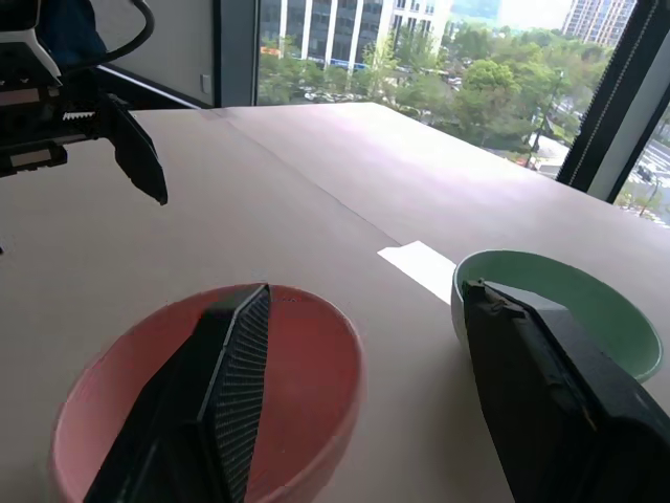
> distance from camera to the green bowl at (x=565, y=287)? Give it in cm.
32.7
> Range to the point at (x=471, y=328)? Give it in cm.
9.5
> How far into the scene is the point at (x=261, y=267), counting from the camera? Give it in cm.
35.7
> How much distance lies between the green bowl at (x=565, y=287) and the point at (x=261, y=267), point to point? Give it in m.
0.250
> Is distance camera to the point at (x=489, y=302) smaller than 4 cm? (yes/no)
no
